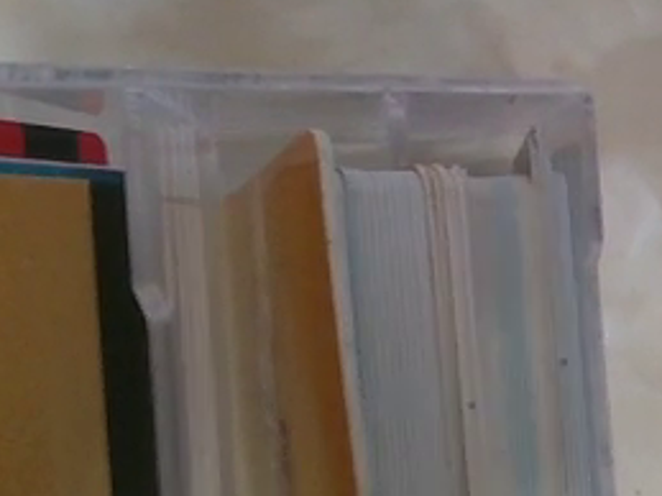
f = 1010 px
**Question:** Tell me how far it is between point 31,418 and point 630,489.
A: 3.0 cm
B: 6.4 cm
C: 13.8 cm
**Answer:** C

**Question:** Please compare point 596,47 and point 44,476 and say which is nearer to the camera.
A: point 596,47
B: point 44,476
**Answer:** B

**Question:** Relative to the camera, is point 515,37 nearer than point 90,216?
A: Yes
B: No
**Answer:** B

**Question:** Please tell me the depth of point 31,418 as seen from the camera.
A: 9.4 cm
B: 17.8 cm
**Answer:** A

**Question:** How far is it from point 44,476 over to point 90,216?
A: 5.0 cm
B: 2.4 cm
**Answer:** B

**Question:** Camera-to-point 630,489 range?
A: 19.7 cm
B: 9.6 cm
**Answer:** A

**Question:** Depth estimate for point 77,295, please.
A: 20.6 cm
B: 9.9 cm
C: 4.8 cm
**Answer:** B

